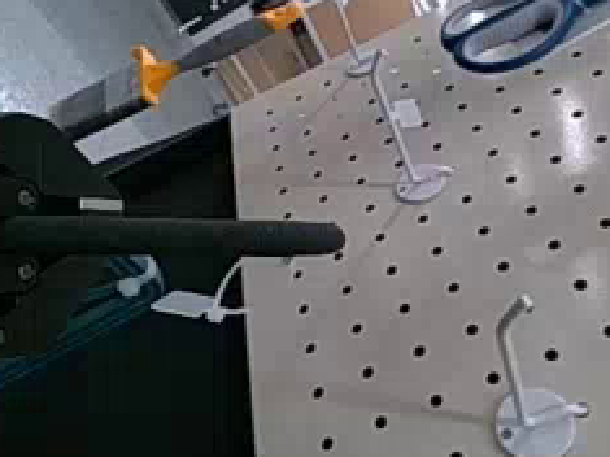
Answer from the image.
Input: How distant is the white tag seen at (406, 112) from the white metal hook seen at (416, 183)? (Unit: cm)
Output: 8.2 centimetres
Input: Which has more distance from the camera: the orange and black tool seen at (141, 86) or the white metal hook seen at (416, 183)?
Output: The orange and black tool
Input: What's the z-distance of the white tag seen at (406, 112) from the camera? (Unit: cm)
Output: 42.3 centimetres
